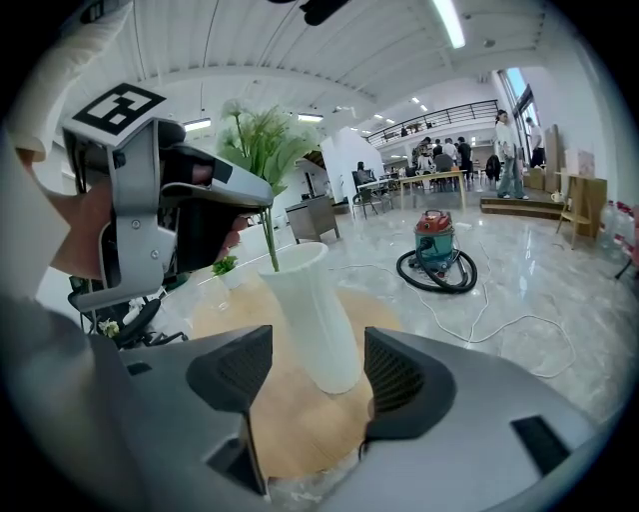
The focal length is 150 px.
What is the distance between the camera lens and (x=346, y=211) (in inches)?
196.76

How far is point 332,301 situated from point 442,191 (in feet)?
13.353

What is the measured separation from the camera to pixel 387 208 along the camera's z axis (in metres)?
3.646

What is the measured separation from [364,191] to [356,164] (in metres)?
2.097

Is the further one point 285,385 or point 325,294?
point 285,385

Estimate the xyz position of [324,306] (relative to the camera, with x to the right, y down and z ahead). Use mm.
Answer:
(8, 53, 154)

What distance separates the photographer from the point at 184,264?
111 mm

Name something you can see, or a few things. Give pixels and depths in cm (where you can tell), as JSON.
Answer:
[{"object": "vase", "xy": [315, 309], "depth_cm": 15.1}, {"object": "stems", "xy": [270, 249]}, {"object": "vacuum cleaner", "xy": [436, 245], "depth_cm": 95.3}]

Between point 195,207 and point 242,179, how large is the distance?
4.6 centimetres

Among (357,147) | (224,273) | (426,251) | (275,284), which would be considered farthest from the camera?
(357,147)

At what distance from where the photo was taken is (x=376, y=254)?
5.452 ft

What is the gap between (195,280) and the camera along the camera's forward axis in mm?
3174

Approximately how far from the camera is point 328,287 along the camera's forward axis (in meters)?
0.157

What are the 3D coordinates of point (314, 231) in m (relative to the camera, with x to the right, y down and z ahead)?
(-0.058, -0.387, 2.372)

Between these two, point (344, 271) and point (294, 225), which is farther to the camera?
point (294, 225)

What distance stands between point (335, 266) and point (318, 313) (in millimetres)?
1556

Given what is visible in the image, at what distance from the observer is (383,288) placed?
1101mm

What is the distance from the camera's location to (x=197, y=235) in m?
0.115
